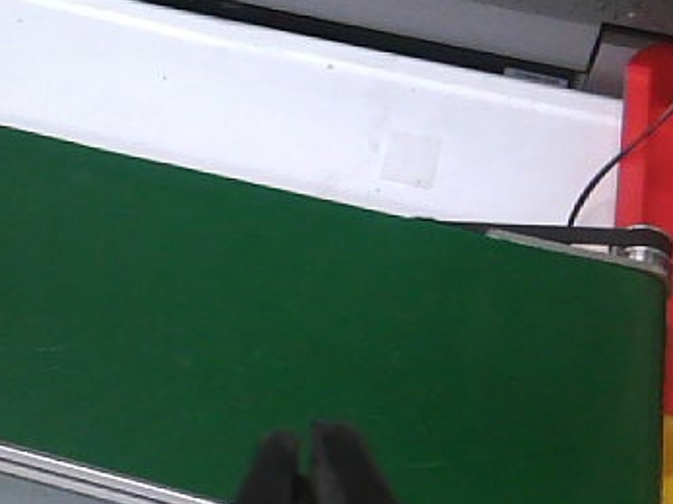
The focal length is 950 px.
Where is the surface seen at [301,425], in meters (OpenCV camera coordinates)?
(-0.013, 0.064, 0.349)

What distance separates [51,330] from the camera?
1.212 feet

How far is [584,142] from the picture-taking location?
0.546m

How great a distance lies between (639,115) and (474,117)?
9.0 cm

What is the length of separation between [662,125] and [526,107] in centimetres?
7.8

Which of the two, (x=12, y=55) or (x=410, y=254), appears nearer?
(x=410, y=254)

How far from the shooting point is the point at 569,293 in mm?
392

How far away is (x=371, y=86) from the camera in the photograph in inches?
22.29

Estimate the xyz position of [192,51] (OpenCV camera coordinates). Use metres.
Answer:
(-0.088, -0.123, 0.577)

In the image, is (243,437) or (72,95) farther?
(72,95)

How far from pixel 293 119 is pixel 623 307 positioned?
9.13 inches

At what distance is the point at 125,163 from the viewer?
0.424 metres

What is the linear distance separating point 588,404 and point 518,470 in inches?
1.59

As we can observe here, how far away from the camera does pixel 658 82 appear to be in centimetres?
54.4

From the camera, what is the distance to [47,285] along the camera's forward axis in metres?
0.382

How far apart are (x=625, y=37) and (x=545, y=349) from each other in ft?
0.813

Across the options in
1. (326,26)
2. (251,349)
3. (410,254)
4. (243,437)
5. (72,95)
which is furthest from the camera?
(326,26)

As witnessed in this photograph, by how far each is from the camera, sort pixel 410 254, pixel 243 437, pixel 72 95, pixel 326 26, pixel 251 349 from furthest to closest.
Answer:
pixel 326 26 > pixel 72 95 > pixel 410 254 > pixel 251 349 > pixel 243 437

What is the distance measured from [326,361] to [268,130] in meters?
0.207

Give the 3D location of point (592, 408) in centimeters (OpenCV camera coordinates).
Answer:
(9.6, 5.8, 35.9)

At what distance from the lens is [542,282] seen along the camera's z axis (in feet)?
1.295

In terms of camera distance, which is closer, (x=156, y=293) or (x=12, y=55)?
(x=156, y=293)

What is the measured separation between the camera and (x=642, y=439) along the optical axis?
352 mm
